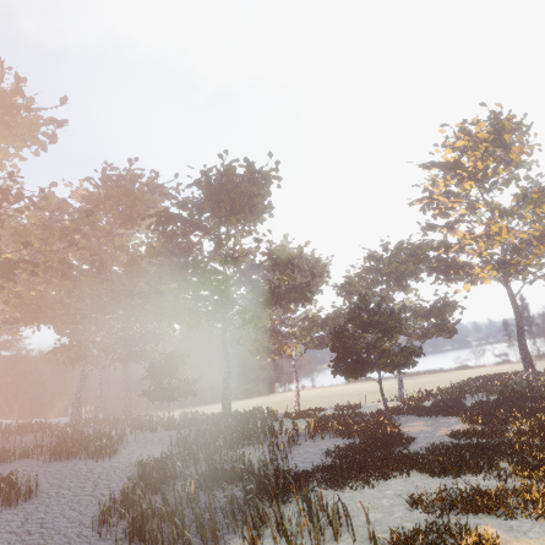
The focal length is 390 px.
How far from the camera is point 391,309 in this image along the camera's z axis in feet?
103

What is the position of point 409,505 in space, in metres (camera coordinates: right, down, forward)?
(4.44, 7.53, 13.02)

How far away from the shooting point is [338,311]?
164 feet

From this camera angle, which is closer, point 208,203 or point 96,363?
point 208,203

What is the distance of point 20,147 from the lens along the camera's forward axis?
42.2 metres

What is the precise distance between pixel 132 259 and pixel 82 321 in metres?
13.8

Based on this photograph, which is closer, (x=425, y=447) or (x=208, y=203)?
(x=425, y=447)

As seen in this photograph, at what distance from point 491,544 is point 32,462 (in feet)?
109

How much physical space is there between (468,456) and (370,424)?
400 inches

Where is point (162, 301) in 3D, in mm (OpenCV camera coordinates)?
(-11090, 2913, 39339)

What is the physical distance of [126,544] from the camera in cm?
1502

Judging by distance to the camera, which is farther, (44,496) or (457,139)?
(457,139)

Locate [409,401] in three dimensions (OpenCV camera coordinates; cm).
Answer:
(1310, 1226, 3809)

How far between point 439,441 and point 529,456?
540 centimetres

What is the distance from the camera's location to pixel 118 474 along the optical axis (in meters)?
24.5

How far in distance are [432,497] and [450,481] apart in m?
1.82

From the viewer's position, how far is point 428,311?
44377 millimetres

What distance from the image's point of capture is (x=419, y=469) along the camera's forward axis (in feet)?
54.6

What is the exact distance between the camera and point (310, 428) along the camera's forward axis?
2725 centimetres

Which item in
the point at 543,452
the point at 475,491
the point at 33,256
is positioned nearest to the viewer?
the point at 475,491

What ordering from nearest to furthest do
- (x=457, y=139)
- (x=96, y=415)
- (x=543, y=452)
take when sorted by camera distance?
(x=543, y=452), (x=457, y=139), (x=96, y=415)

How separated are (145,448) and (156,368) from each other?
11061 millimetres

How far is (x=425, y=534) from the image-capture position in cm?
1127
